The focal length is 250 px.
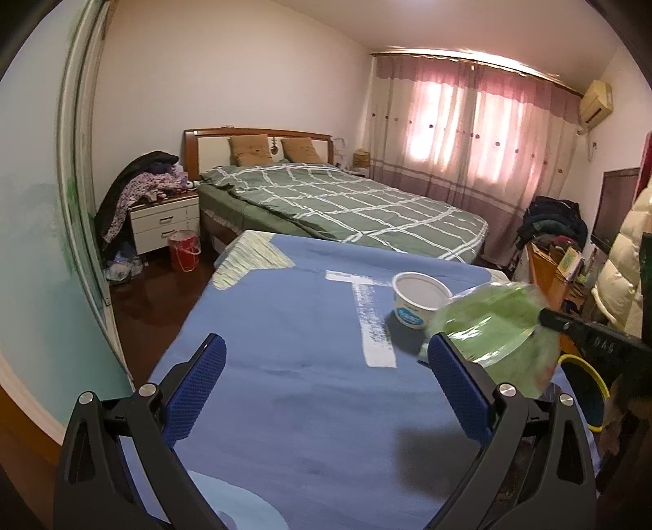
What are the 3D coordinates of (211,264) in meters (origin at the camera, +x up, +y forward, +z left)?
(0.033, 1.785, 0.855)

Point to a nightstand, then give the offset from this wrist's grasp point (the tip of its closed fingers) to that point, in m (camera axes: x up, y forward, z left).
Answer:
(163, 222), offset (0.378, 1.441, 1.186)

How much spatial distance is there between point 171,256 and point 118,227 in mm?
487

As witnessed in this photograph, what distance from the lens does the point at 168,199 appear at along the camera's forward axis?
1551 mm

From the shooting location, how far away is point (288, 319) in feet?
1.07

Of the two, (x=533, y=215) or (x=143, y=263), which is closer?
(x=143, y=263)

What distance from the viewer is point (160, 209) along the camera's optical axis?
1.51 meters

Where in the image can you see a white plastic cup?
(420, 300)

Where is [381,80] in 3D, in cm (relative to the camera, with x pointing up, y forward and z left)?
(271.9, 279.7, -84.2)

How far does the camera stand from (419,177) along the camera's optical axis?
2.95 metres

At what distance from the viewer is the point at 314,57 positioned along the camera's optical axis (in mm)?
2217

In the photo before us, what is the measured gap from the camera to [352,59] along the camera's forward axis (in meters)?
2.57

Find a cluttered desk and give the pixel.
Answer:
[554,269]

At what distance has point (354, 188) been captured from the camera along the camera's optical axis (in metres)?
2.15

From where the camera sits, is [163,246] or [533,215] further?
[533,215]

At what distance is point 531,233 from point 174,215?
3.08m

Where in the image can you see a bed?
(346,204)

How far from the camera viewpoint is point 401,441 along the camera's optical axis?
7.45 inches

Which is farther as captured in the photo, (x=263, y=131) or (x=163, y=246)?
(x=263, y=131)

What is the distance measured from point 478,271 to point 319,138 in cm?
285.2

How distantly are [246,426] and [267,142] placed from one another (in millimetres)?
2536
